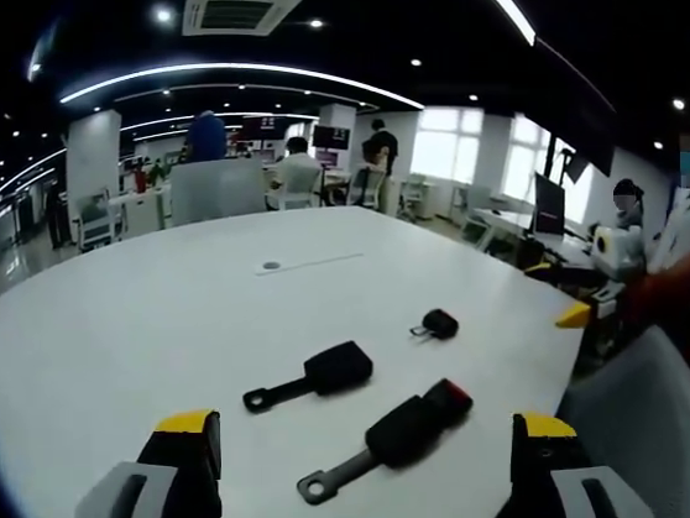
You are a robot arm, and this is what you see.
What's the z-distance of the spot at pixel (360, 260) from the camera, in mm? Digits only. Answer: 675
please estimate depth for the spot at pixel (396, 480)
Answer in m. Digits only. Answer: 0.174
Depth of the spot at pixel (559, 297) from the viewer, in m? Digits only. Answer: 0.574
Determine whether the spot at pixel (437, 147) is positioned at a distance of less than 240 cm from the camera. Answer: No
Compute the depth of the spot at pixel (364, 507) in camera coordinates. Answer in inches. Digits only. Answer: 5.8
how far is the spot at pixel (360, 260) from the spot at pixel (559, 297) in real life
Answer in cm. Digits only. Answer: 60.2
